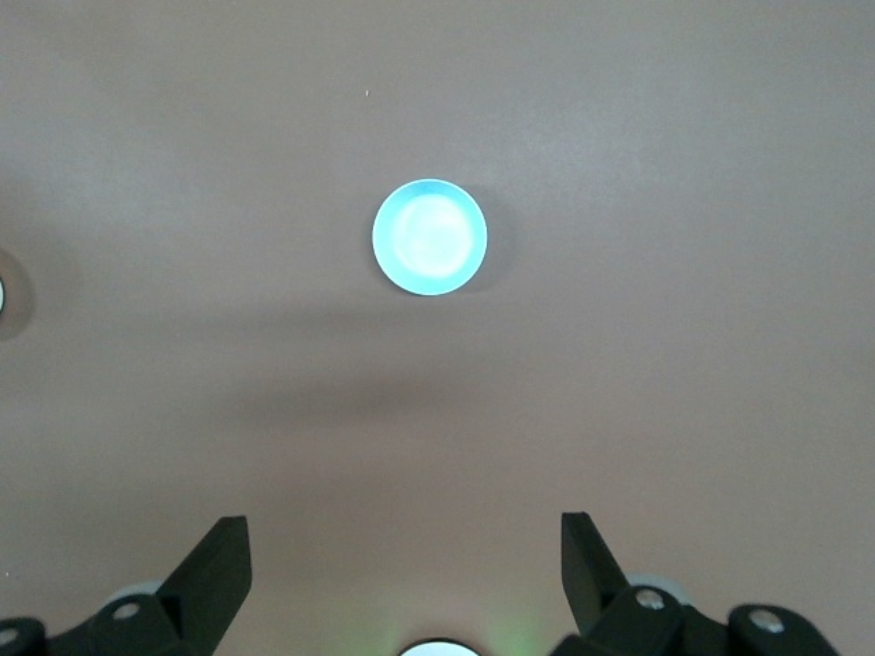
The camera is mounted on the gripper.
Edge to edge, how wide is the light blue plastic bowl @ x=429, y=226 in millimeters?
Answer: 121 millimetres.
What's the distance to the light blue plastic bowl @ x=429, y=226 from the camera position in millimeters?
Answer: 583 millimetres.
